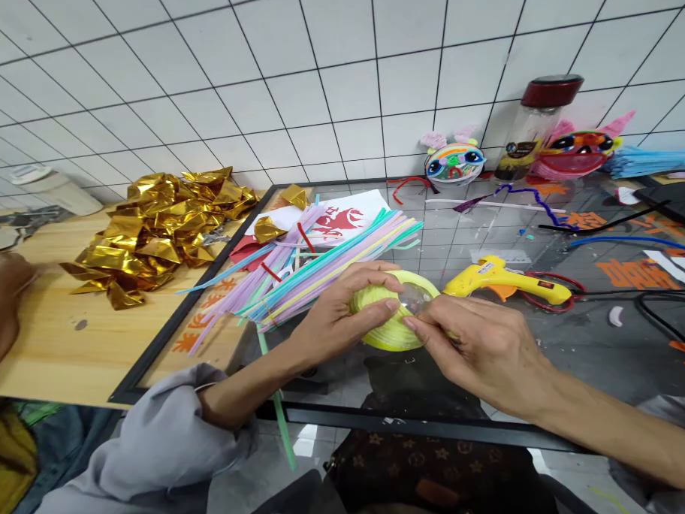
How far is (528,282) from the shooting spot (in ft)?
0.876

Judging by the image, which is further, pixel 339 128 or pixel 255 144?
pixel 255 144

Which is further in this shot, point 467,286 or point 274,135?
point 274,135

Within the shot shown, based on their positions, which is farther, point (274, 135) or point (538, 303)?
point (274, 135)

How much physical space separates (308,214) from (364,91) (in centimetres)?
30.0

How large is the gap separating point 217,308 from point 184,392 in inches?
5.56

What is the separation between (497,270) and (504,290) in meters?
0.034

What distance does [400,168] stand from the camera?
21.14 inches

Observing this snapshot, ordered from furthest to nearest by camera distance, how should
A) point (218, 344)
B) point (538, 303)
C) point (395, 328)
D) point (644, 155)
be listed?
point (644, 155)
point (218, 344)
point (538, 303)
point (395, 328)

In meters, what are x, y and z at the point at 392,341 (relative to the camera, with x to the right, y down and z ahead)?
(0.045, 0.100, 0.206)

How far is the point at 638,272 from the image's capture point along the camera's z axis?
0.905 feet

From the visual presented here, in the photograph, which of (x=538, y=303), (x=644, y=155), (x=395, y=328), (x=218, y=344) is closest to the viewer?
(x=395, y=328)

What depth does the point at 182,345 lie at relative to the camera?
1.079 feet

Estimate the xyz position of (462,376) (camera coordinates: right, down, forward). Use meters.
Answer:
(0.080, 0.104, 0.150)

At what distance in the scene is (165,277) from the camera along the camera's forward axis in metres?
0.418

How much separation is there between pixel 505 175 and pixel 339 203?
350 millimetres

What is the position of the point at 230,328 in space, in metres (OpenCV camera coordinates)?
(-0.154, 0.131, 0.337)

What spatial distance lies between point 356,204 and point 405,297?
34.9 centimetres

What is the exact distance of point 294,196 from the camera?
0.507 m

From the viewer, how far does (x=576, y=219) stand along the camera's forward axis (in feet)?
1.182

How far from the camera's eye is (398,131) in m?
0.461

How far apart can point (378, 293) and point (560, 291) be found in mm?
217

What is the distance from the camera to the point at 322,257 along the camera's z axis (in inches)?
13.56
